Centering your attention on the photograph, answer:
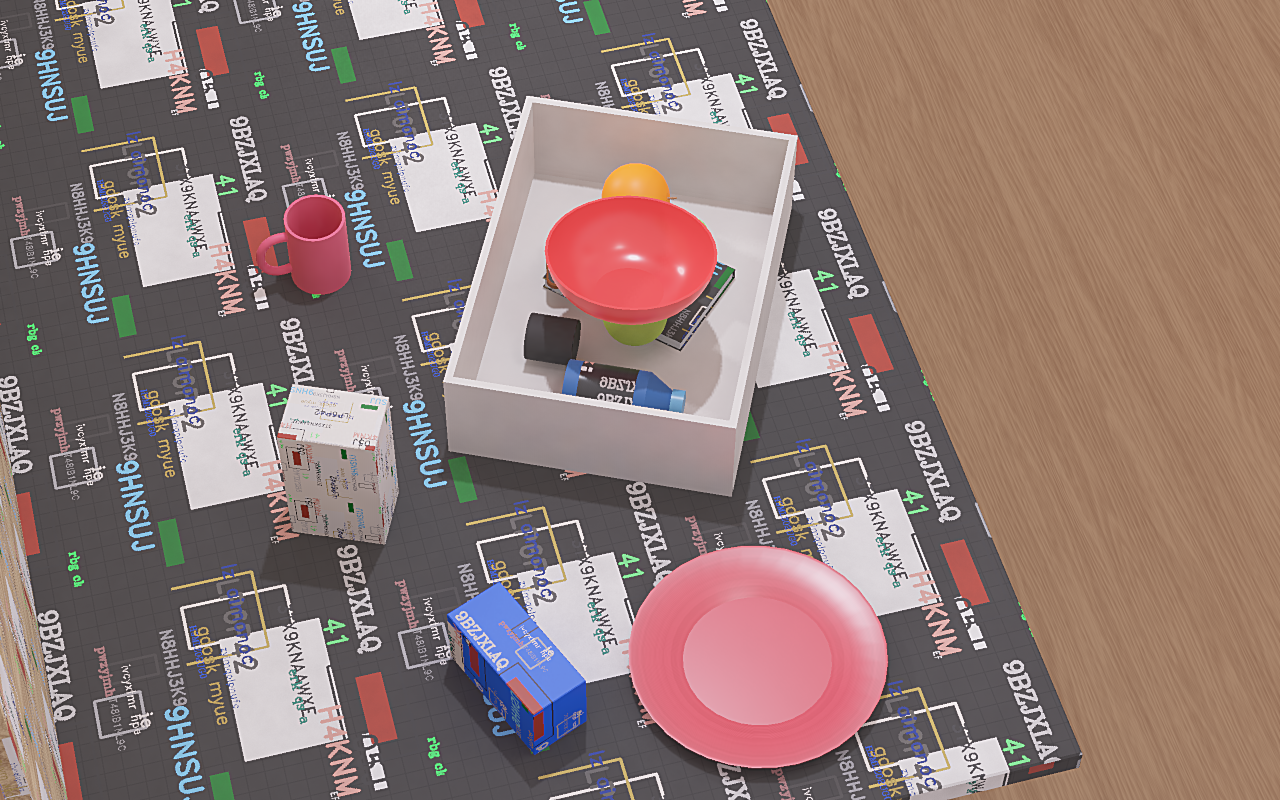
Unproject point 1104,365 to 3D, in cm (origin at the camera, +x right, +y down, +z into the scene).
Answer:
(67.3, -5.0, 400.6)

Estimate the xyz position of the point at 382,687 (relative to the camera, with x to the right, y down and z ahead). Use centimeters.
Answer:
(-25.3, 28.3, 271.7)

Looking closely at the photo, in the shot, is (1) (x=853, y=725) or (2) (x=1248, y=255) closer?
(1) (x=853, y=725)

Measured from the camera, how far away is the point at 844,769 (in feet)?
8.753

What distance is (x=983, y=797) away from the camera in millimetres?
3582

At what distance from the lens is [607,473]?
286.7cm

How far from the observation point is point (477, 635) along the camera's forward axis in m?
2.663

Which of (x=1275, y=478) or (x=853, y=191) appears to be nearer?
(x=1275, y=478)

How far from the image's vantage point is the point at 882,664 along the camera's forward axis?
2720 millimetres

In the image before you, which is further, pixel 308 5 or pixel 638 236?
pixel 308 5

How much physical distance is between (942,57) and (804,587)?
1776 millimetres

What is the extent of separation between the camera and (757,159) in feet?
9.931

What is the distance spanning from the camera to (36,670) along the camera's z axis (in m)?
2.591

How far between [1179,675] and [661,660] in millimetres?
1200

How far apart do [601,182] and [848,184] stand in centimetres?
116.1

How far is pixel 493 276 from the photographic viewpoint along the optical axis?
2947 mm

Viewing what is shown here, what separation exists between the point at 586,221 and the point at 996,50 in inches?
64.01
